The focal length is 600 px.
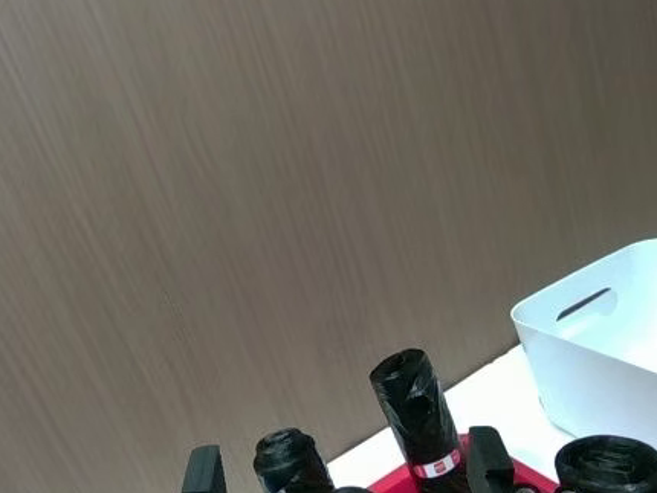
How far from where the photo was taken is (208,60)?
518 millimetres

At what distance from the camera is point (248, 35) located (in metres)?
0.53

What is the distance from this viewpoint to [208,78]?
1.703ft

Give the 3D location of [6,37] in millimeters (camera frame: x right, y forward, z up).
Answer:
(-242, 449, 157)

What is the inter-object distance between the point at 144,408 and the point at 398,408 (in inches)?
9.61

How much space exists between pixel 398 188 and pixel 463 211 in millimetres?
88

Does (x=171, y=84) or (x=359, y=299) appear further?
(x=359, y=299)

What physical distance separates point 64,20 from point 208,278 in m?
0.24

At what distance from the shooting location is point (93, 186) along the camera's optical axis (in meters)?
0.49

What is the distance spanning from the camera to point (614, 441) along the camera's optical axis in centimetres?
28.8

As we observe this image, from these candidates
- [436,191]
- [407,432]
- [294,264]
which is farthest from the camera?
[436,191]

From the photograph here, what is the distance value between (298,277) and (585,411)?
276 mm

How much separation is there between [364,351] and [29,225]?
1.098 ft

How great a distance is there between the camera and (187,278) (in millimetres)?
528

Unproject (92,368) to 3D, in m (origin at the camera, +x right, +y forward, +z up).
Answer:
(-0.198, 0.499, -0.103)

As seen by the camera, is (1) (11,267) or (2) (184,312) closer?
(1) (11,267)

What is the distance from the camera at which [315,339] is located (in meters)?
0.59

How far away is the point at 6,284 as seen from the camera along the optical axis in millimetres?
464

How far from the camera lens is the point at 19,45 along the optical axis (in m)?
0.45

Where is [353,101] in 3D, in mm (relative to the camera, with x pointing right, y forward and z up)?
(24, 583, 139)

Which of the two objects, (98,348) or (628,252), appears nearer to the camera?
(98,348)

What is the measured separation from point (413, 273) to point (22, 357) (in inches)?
14.81

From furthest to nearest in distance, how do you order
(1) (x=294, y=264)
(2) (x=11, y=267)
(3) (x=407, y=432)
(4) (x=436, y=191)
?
(4) (x=436, y=191) → (1) (x=294, y=264) → (2) (x=11, y=267) → (3) (x=407, y=432)
